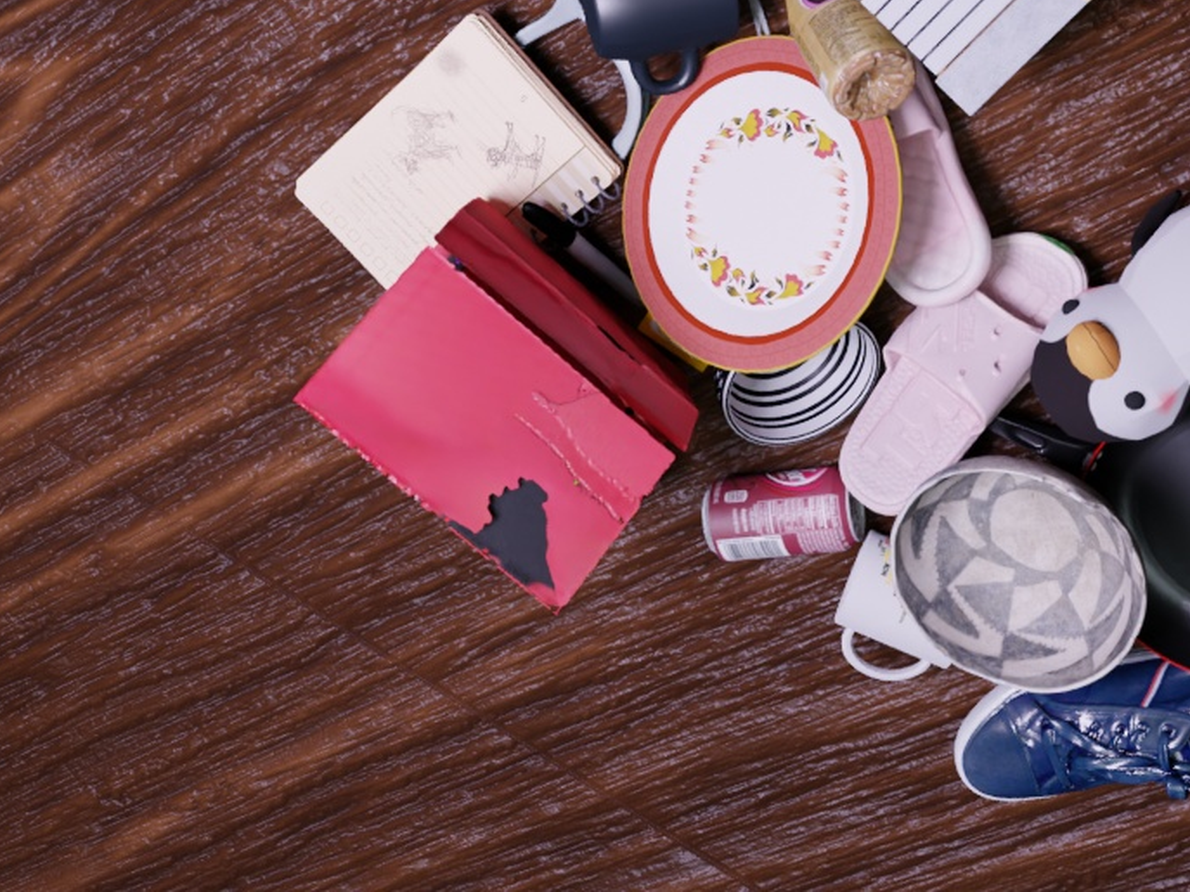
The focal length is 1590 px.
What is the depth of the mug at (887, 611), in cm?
119.8
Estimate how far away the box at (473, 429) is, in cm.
103.1
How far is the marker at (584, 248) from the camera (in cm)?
116.8
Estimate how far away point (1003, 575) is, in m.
1.069
